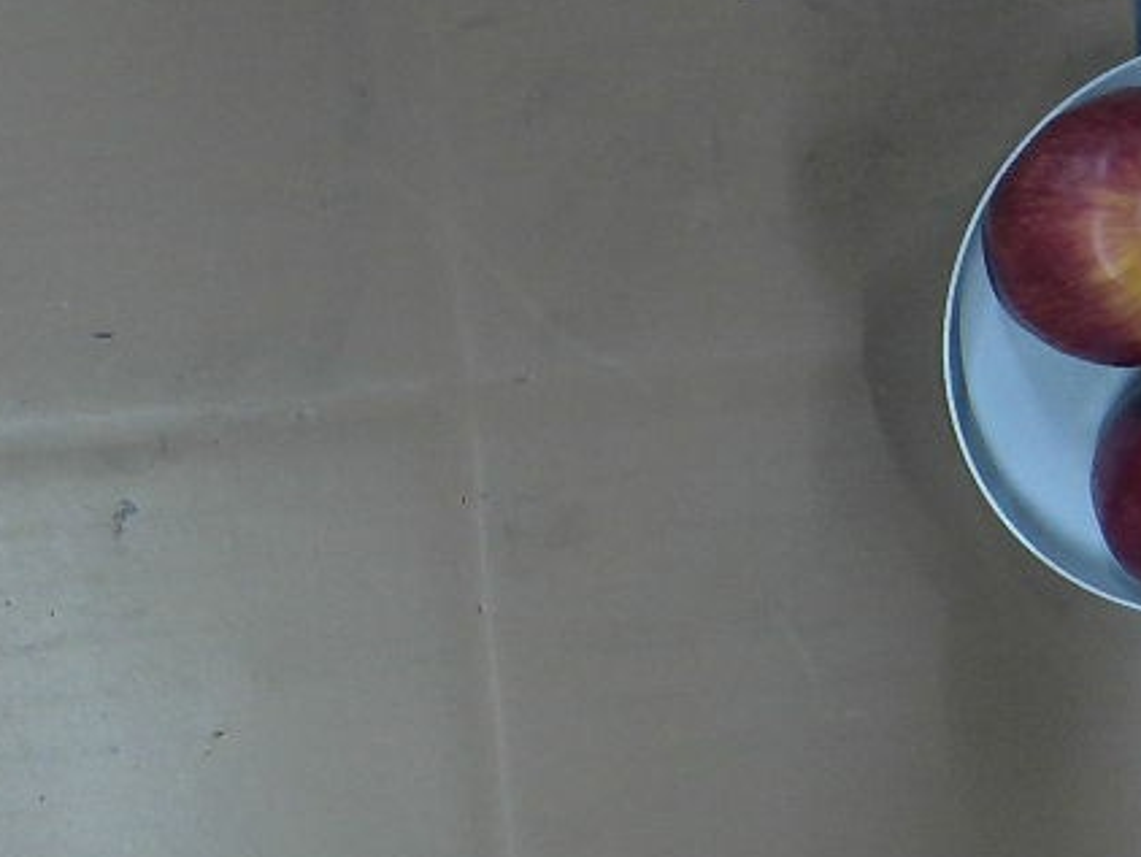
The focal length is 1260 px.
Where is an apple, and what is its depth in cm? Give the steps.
Pixel: (1131, 220)
Edge pixels: (1131, 87), (1131, 363)
Size in pixels = 363 - 87 = 276 px
Real size ~ 7.7 cm
Distance from the camera = focal length * real size / size in pixels = 1260 * 7.7 / 276 = 35.2 cm
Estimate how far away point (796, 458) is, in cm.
42.2
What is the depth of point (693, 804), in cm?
43.8
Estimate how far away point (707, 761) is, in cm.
43.6
